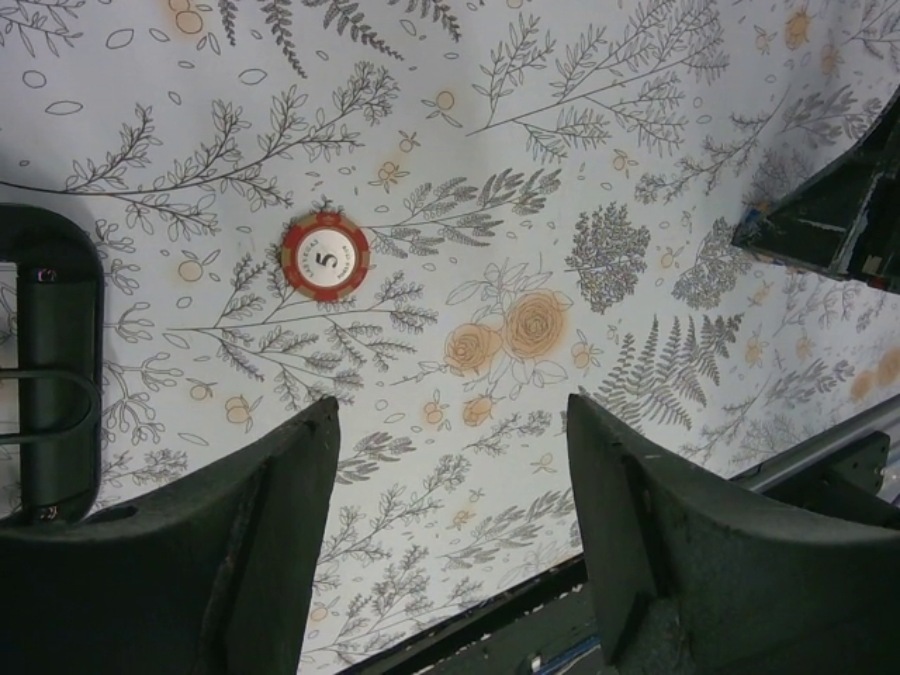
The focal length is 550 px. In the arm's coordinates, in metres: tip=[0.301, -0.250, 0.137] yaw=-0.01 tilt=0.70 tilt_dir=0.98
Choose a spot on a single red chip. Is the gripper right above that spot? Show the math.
Single red chip: pixel (324, 256)
Spot straight below the gripper: (339, 309)
Offset right in the picture: about -0.006 m
Offset up in the picture: about 0.026 m
Picture right, in the arm's axes = (cos(yaw), sin(yaw)) = (cos(-0.01), sin(-0.01)) = (1.000, -0.010)
Picture up, in the arm's axes = (-sin(yaw), cos(yaw)) = (0.010, 1.000)
Move = offset right * picture right + offset up * picture up = -0.006 * (1.000, -0.010) + 0.026 * (0.010, 1.000) = (-0.006, 0.026) m
Goal = tip + move = (0.301, -0.250) + (-0.006, 0.026) = (0.295, -0.224) m
Length of the move = sqrt((-0.006)^2 + 0.026^2) = 0.027 m
Lined up (within 0.02 m)? 0.027 >= 0.02, so no
